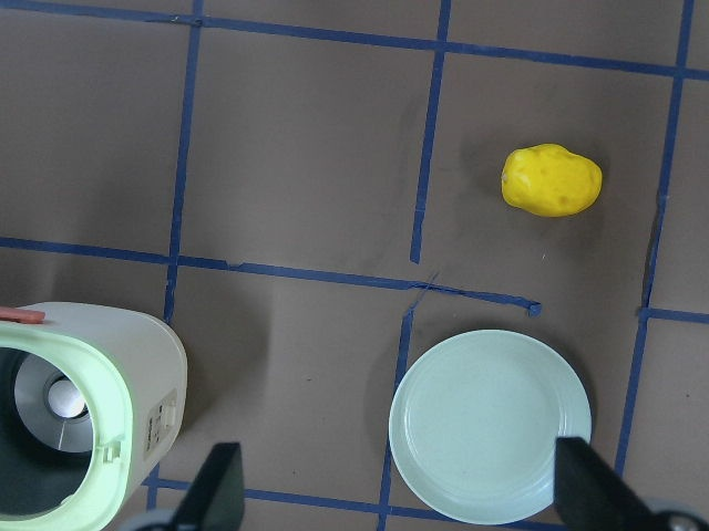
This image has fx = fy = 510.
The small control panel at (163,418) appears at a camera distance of 45.0 cm.
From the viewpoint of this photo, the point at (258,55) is 50.7 cm away.
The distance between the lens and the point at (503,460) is 52.6 cm.
